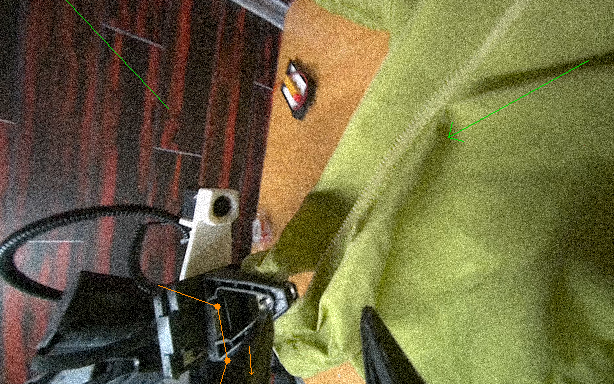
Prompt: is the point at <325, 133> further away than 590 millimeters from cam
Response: no

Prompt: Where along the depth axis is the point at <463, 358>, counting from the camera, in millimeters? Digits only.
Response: 138

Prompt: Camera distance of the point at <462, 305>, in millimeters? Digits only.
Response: 140

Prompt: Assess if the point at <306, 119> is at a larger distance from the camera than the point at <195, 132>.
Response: no

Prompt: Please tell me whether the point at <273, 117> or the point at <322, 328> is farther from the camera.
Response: point at <273, 117>

